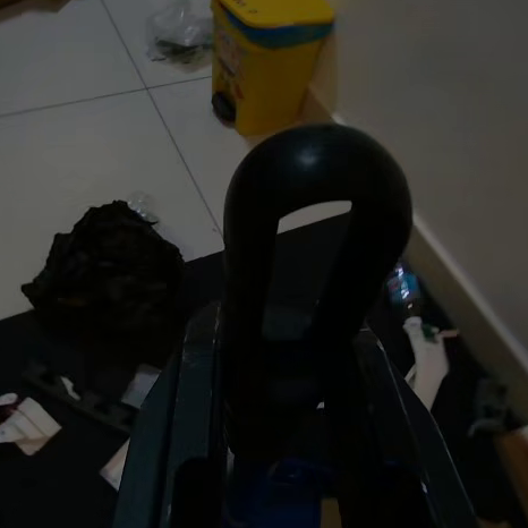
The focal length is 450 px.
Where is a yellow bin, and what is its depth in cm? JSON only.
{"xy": [270, 32], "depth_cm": 81.2}
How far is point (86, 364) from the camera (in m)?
0.70
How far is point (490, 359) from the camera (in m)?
0.75
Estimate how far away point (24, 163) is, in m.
0.90
